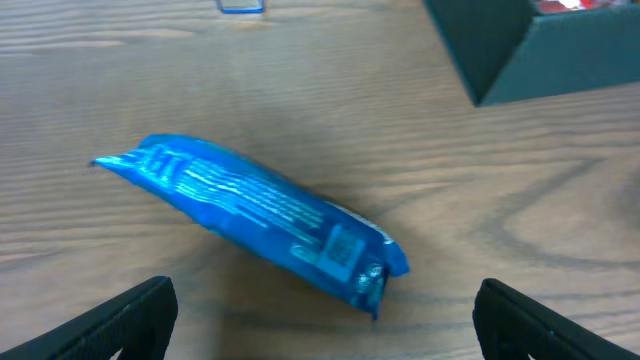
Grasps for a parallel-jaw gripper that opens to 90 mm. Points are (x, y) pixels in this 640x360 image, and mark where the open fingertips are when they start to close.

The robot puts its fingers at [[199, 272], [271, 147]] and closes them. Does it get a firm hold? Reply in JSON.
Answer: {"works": true}

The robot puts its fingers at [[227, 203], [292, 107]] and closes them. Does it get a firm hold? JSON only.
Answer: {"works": false, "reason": "finger_hits_object"}

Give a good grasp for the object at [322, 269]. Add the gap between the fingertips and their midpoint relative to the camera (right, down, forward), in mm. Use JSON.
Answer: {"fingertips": [[226, 264], [285, 173]], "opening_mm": 65, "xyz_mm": [-39, 21, 196]}

